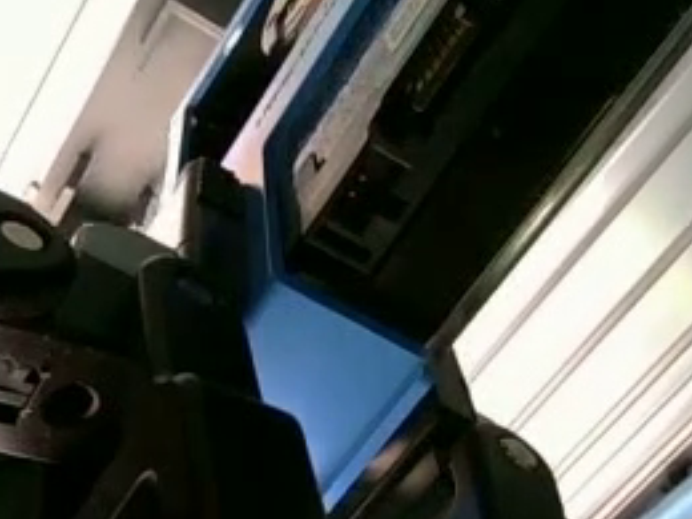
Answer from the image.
Operator: From where the camera sits, does the point at (174, 368) lie nearer than the point at (565, 83)? Reply YES or NO.
Robot: YES
Operator: How far away does the point at (483, 78) sit from the point where this was shot? In centimeters, please. Answer in a sentence.
Robot: The estimated depth of the point at (483, 78) from the camera is 13.3cm.
Operator: Estimate how far from the lens the point at (195, 381) is. In centimeters, please. Answer in a sentence.
Robot: From the lens, the point at (195, 381) is about 9.6cm away.
Operator: depth of the point at (421, 312)
In centimeters, please. Answer in a sentence.
Robot: The range from the camera to the point at (421, 312) is 13.9cm.
Operator: How far is the point at (288, 243) from where the picture was taken? In centimeters, please. Answer in a sentence.
Robot: Measured from the camera, the point at (288, 243) is 14.0cm away.
Operator: i need the depth for the point at (501, 150)
In centimeters, please. Answer in a sentence.
Robot: The point at (501, 150) sits 13.5cm from the camera.
